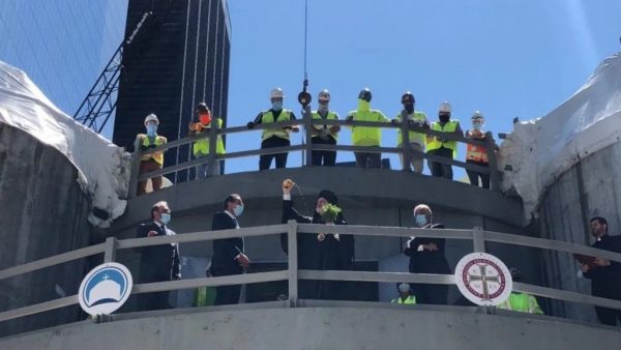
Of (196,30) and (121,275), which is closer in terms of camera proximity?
(121,275)

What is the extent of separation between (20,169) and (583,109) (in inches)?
290

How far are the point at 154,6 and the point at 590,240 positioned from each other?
57.7 metres

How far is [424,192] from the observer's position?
42.1 feet

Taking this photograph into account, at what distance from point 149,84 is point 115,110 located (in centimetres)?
721

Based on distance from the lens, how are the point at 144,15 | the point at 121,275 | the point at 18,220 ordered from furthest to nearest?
the point at 144,15 → the point at 18,220 → the point at 121,275

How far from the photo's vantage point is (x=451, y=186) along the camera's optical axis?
512 inches

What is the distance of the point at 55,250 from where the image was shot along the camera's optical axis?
476 inches

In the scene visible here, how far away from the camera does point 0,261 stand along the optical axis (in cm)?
1115

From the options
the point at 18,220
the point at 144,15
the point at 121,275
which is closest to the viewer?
the point at 121,275

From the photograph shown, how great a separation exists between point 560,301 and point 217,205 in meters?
4.85

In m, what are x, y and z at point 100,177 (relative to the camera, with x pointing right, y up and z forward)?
(-3.05, -0.04, 13.52)

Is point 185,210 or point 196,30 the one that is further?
point 196,30

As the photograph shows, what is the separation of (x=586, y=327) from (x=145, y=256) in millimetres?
4513

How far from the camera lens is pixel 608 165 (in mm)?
11430

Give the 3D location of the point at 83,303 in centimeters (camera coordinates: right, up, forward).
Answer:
(-206, -117, 842)

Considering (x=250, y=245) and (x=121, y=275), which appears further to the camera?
(x=250, y=245)

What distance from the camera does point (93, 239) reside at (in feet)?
44.0

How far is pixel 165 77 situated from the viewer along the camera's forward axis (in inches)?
2557

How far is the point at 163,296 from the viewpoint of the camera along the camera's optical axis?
9.89 m

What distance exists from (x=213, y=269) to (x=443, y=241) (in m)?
2.37

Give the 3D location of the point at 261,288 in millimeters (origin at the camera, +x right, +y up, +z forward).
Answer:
(-641, -1477, 12117)

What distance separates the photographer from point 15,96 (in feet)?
41.1
